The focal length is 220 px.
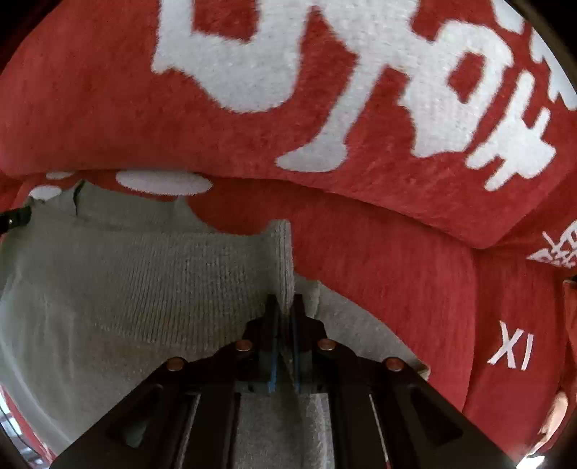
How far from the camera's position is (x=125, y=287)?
0.361 ft

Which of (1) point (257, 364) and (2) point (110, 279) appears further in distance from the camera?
(2) point (110, 279)

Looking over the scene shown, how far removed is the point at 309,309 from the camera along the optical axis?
0.118 meters

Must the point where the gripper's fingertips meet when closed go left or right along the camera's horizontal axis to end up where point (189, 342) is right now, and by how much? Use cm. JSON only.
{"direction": "left", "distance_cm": 4.8}

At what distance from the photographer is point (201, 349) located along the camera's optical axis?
96mm

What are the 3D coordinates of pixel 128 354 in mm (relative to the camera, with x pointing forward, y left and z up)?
(86, 82, -58)

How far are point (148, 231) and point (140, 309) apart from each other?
54 mm

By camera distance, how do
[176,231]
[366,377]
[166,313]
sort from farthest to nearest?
[176,231]
[166,313]
[366,377]

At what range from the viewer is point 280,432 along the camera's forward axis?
0.078m

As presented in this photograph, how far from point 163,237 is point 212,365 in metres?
0.095

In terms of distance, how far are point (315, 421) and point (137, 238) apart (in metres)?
0.151

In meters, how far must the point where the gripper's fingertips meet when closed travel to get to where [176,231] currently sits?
0.082

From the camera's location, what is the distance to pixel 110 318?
95mm

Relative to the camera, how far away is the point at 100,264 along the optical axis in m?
0.112

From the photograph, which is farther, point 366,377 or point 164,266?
point 164,266

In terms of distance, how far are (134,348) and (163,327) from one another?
0.022 meters

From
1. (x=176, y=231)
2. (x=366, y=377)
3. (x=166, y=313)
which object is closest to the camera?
(x=366, y=377)

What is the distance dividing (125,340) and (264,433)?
87 millimetres

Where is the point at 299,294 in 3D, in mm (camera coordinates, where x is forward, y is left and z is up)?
(110, -8, -25)

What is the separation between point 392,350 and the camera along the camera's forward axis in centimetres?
10.4

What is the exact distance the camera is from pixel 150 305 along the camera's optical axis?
0.106 metres

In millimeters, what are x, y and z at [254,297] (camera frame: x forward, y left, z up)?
(112, 15, -27)

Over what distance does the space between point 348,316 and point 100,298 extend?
0.150 metres

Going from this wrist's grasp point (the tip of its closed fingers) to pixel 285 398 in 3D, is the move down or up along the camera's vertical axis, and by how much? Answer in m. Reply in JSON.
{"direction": "down", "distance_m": 0.035}

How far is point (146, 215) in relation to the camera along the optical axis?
5.21 inches

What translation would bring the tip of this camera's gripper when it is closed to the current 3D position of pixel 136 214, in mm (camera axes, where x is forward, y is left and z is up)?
(2, 104, 58)
